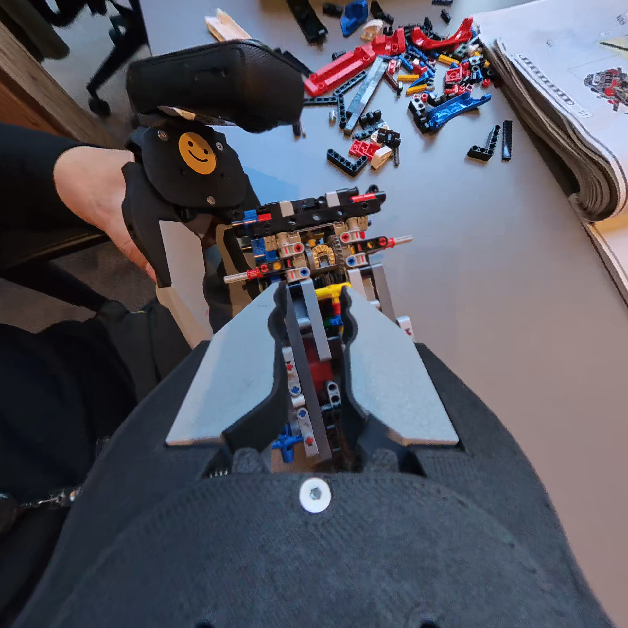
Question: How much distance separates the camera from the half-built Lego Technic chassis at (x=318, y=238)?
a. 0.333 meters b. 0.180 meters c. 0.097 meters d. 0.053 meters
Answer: b

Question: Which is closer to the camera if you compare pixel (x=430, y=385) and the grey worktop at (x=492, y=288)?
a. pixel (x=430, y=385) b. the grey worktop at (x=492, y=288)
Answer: a

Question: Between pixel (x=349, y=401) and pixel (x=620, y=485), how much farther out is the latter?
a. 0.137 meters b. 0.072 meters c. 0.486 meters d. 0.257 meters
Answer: a

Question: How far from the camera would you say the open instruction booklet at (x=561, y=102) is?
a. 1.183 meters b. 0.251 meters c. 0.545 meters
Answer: b

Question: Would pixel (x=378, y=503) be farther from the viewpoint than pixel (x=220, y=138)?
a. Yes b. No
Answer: b

